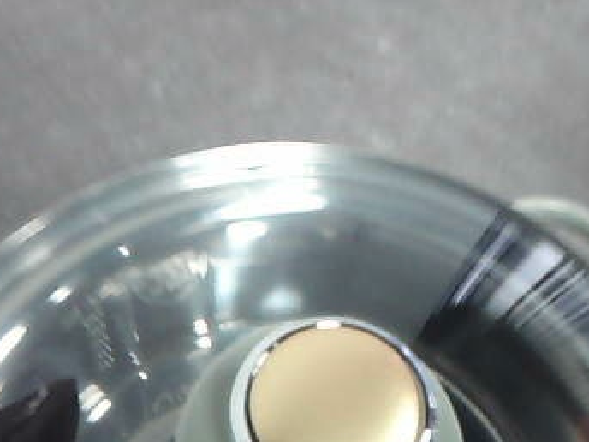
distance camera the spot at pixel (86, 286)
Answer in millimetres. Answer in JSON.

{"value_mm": 268}

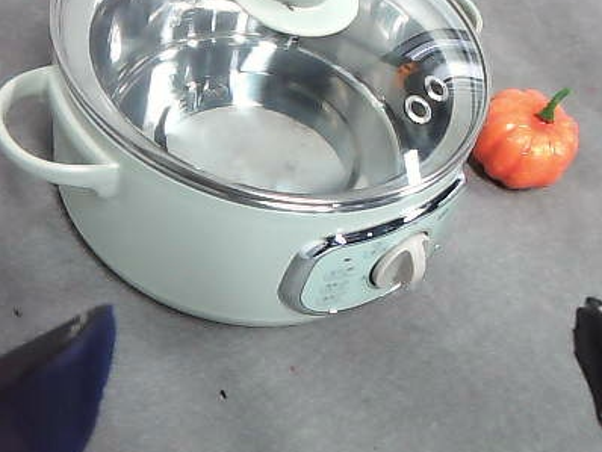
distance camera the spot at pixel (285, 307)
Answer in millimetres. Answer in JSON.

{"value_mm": 383}

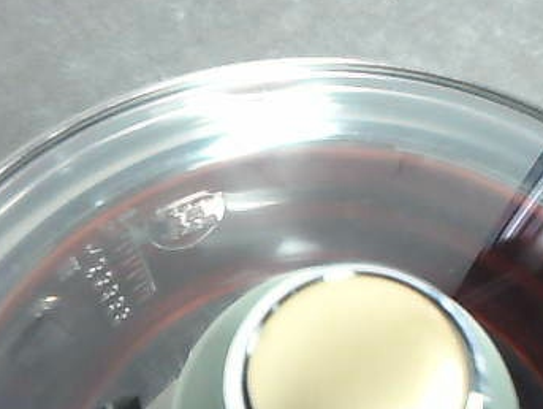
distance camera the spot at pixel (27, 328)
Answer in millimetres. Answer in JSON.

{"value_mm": 218}

